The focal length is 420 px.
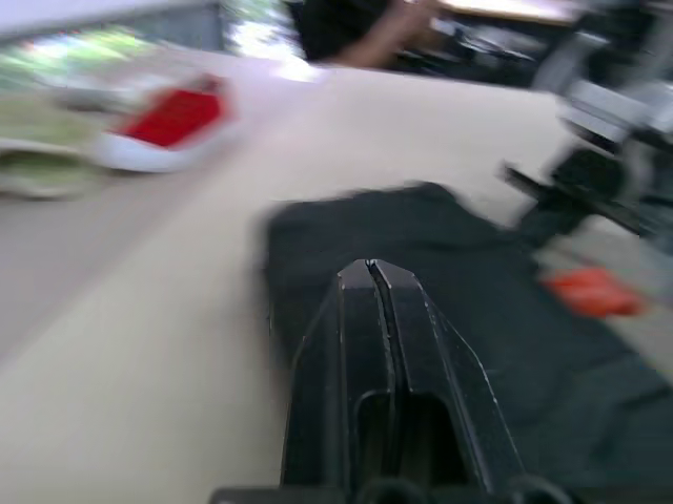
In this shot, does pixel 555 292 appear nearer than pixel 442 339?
No

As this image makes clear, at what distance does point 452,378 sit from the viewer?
0.204 feet

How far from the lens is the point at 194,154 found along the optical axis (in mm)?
388

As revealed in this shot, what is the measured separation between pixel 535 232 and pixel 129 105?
0.407 metres

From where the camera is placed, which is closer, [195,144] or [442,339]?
[442,339]

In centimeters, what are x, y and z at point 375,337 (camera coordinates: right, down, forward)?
(0.6, 1.3, 6.5)

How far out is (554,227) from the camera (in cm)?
27.3

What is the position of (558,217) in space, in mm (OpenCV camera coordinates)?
(147, -23, 271)

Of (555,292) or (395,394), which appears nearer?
(395,394)

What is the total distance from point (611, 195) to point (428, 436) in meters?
0.245

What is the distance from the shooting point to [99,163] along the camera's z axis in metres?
0.342

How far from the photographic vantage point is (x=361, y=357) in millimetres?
62

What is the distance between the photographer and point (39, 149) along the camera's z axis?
31.6 centimetres

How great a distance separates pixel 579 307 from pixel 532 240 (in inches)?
2.79

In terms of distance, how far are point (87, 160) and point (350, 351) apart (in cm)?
35.1

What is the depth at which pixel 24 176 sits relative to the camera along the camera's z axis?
309mm

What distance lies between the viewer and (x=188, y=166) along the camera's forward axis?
0.371m

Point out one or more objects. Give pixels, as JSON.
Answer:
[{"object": "case", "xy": [506, 315]}]
